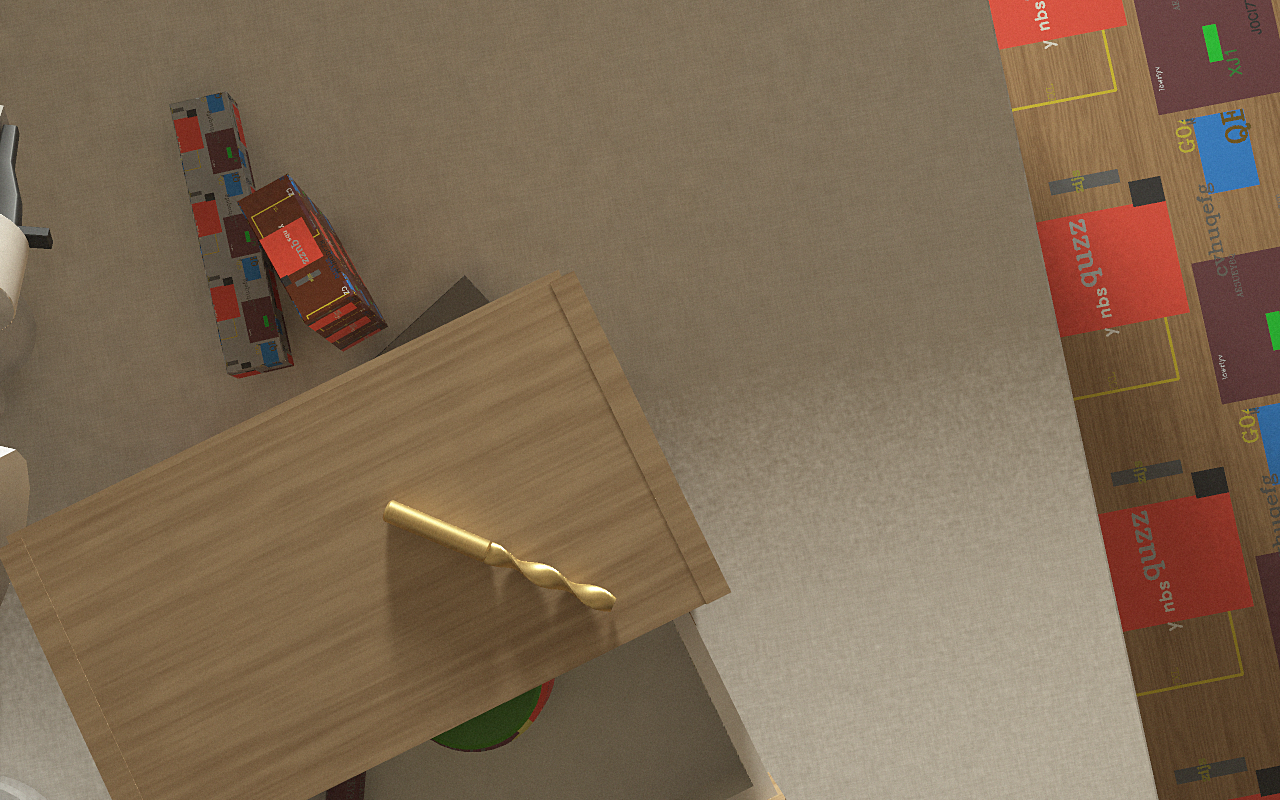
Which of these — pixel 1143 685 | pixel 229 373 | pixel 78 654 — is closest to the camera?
pixel 78 654

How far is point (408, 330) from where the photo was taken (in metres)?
1.539

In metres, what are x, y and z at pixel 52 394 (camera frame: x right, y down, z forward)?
(-0.444, -0.004, 1.559)

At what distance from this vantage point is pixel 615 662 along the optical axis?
1.009 m

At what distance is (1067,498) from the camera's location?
1.554m

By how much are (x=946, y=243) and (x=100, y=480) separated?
2.180ft

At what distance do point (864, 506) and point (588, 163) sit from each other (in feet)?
1.097

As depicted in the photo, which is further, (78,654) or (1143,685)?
(1143,685)

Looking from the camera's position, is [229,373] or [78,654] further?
[229,373]

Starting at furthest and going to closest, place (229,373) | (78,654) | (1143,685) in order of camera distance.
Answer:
(1143,685) → (229,373) → (78,654)

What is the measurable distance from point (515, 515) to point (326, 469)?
0.275 ft

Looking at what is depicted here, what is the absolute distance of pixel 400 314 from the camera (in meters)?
1.565

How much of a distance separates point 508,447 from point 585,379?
4.4cm

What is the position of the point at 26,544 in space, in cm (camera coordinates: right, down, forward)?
(-26.3, 6.2, 88.5)

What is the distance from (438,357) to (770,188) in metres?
0.720

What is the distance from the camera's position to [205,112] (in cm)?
153.4

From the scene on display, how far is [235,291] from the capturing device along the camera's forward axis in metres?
1.523

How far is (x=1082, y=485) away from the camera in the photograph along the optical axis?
1.555 m

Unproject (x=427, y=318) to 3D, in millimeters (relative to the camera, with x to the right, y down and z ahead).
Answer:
(-159, -61, 1539)

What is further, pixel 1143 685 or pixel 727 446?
pixel 1143 685

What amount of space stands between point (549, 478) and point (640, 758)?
0.187 meters

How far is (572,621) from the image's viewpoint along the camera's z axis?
88.3cm

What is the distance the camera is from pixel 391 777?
100.4 cm
